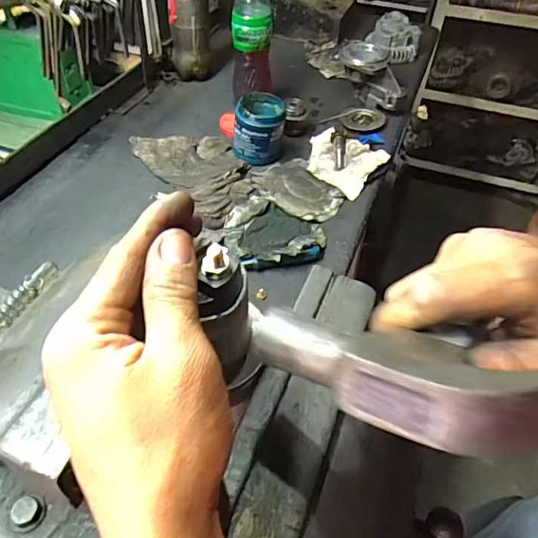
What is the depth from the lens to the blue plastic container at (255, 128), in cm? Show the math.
Edges: (258, 92), (258, 165)
Actual span across the line of sight ~ 13.8 cm
Span in pixels = 165 - 92 = 73 px
Focal length ~ 470 px
Depth = focal length * actual span / span in pixels = 470 * 13.8 / 73 = 88.8 cm
